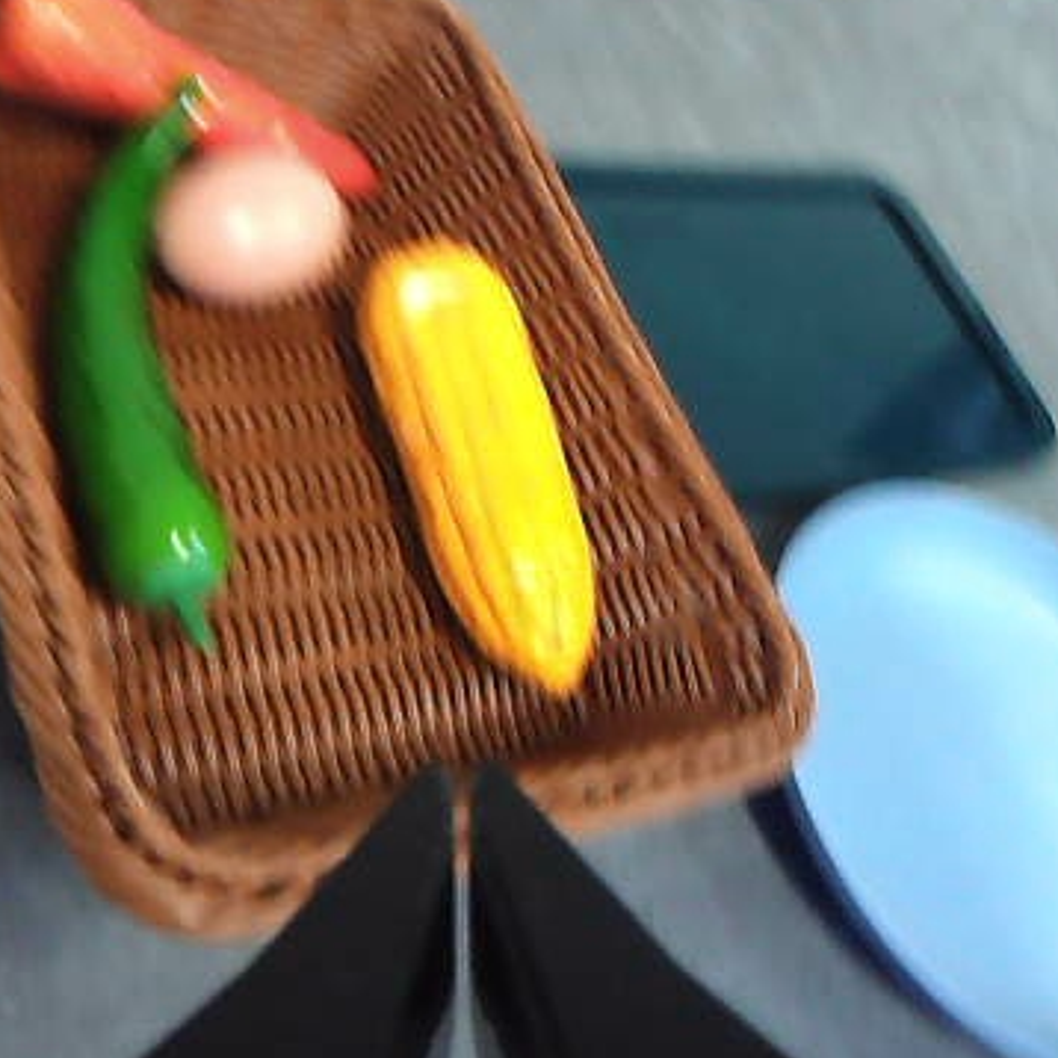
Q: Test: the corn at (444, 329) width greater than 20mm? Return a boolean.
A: true
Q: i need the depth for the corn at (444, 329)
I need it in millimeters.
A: 375
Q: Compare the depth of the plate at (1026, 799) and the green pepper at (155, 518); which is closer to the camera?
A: green pepper
